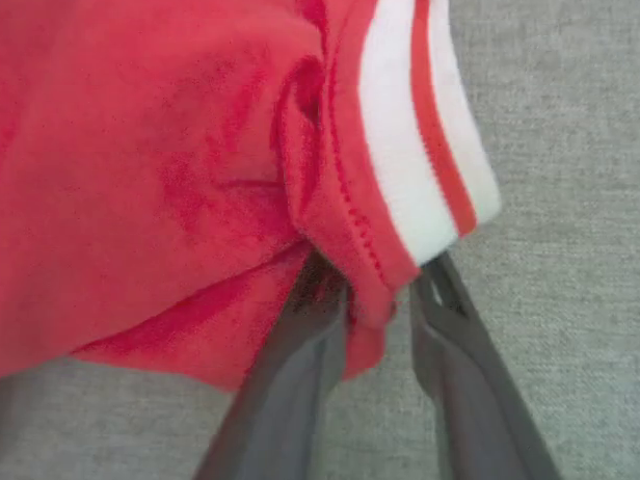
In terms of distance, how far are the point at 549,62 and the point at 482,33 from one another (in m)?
0.018

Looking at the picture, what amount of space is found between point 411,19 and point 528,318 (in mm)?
71

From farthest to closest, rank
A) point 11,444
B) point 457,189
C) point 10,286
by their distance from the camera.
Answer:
point 11,444 > point 10,286 > point 457,189

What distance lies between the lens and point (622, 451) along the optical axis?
108 millimetres

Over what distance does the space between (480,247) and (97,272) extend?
8.4cm

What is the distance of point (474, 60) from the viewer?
123mm

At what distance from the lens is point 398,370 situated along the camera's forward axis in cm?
11.8

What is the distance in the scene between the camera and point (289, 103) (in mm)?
97

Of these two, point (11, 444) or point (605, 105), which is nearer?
point (605, 105)

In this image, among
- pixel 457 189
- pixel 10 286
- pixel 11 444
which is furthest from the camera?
pixel 11 444

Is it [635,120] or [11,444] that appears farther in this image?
[11,444]

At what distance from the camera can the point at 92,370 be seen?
13.4 centimetres

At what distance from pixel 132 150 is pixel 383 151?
4.9 centimetres

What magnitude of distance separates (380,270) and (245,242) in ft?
0.108

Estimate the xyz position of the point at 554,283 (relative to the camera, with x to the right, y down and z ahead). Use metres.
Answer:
(0.053, 0.010, 0.113)

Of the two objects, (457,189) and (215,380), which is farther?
(215,380)

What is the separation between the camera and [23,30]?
9.9 centimetres

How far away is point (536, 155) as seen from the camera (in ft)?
0.383

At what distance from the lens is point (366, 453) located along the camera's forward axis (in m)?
0.119

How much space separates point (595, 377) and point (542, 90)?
6.7cm

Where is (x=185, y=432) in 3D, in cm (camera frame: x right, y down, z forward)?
(-3.1, 4.5, 12.8)

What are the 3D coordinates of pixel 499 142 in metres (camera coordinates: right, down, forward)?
(0.043, -0.023, 0.119)

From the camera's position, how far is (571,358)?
0.364ft
